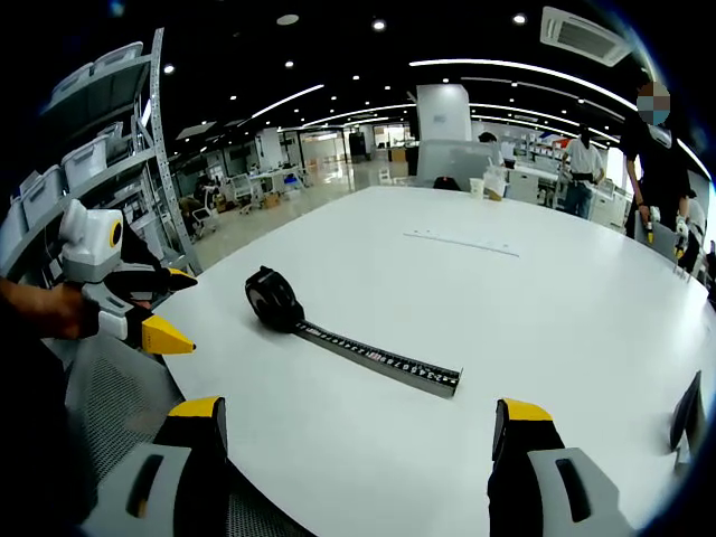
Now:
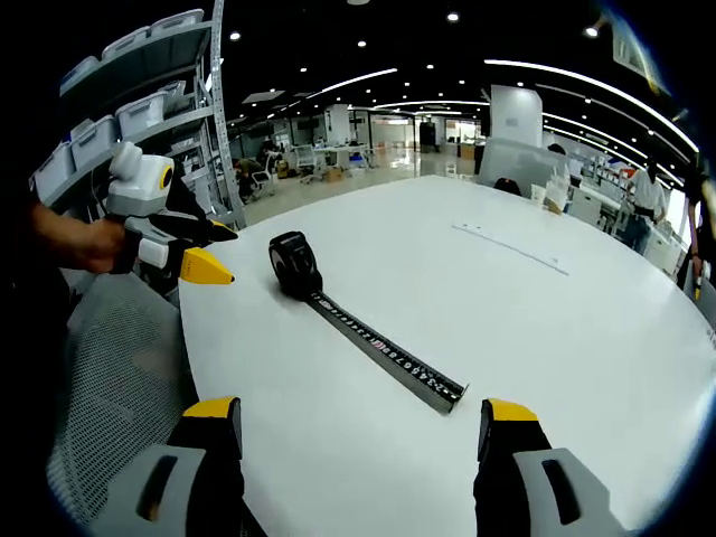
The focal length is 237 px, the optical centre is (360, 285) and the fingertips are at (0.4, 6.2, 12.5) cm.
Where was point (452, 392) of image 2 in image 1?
[451, 378]
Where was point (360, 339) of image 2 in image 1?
[356, 355]
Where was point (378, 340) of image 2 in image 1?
[373, 352]
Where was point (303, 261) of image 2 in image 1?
[285, 295]
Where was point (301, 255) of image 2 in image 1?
[282, 290]
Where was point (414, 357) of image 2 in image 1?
[409, 358]
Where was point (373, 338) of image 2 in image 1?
[367, 352]
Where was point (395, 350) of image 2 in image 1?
[390, 357]
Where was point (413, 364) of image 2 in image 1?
[410, 364]
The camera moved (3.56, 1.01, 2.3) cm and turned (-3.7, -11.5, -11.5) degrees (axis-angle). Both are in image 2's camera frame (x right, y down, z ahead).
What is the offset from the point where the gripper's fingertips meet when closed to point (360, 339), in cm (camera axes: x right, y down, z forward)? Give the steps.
Same point in image 1: (356, 355)
Lens distortion: small
With the camera's turn undone = (356, 355) rotated by (3.7, 11.5, 11.5) degrees = (391, 342)
Shift in x = 391 − 360 = 31 px
Pixels from centre = 391 − 360 = 31 px
Depth = (focal length × move right − pixels from centre × move ahead) ÷ shift = (237 × 3.56 − 31 × 2.3) ÷ 31 = (843.72 − 71.3) ÷ 31 = 772.42 ÷ 31 = 24.9 cm
Right of the camera = (x − centre x) × depth ÷ focal length = (360 − 360) × 24.9 ÷ 237 = 0.0 cm
Down from the camera = (y − centre y) × depth ÷ focal length = (339 − 285) × 24.9 ÷ 237 = 5.7 cm
From the fingertips = (right, down, depth) − fingertips = (0.0, 5.7, 24.9) − (0.4, 6.2, 12.5) = (-0.4, -0.5, 12.4) cm
Would the fingertips close on that exact spot? no
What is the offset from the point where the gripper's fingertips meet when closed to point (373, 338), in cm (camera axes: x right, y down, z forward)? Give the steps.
Same point in image 1: (367, 352)
Lens distortion: small
With the camera's turn undone = (367, 352) rotated by (3.7, 11.5, 11.5) degrees = (402, 342)
Shift in x = 402 − 373 = 29 px
Pixels from centre = 402 − 360 = 42 px
Depth = (focal length × move right − pixels from centre × move ahead) ÷ shift = (237 × 3.56 − 42 × 2.3) ÷ 29 = (843.72 − 96.6) ÷ 29 = 747.12 ÷ 29 = 25.8 cm
Right of the camera = (x − centre x) × depth ÷ focal length = (373 − 360) × 25.8 ÷ 237 = 1.4 cm
Down from the camera = (y − centre y) × depth ÷ focal length = (338 − 285) × 25.8 ÷ 237 = 5.8 cm
From the fingertips = (right, down, depth) − fingertips = (1.4, 5.8, 25.8) − (0.4, 6.2, 12.5) = (1.0, -0.4, 13.3) cm
Would the fingertips close on that exact spot? no
